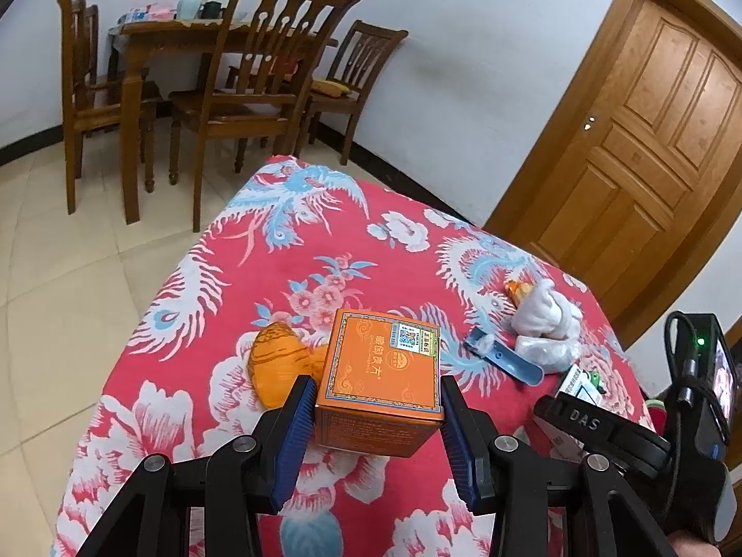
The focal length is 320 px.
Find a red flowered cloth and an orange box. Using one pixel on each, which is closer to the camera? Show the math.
Red flowered cloth: at (373, 534), depth ≈ 13.2 cm
Orange box: at (378, 395), depth ≈ 10.4 cm
Depths: 10.4 < 13.2
Answer: orange box
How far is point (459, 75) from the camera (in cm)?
126.4
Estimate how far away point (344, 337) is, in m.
0.117
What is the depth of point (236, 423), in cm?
14.8
